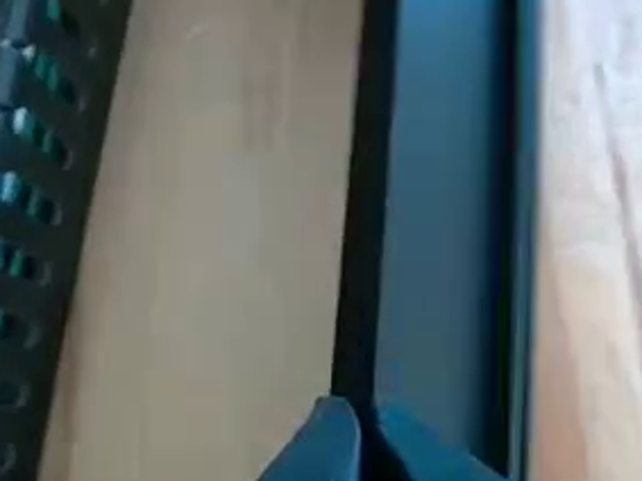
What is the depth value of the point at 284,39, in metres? 0.188
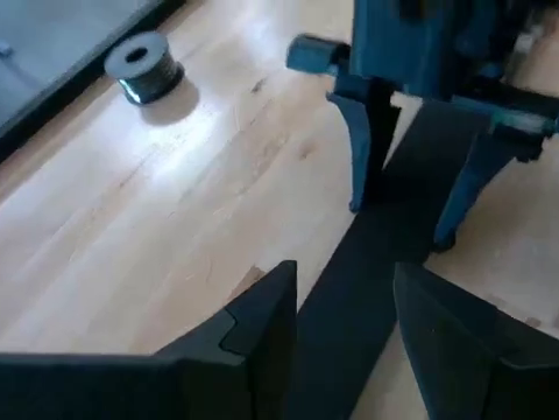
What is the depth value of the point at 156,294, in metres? 0.265
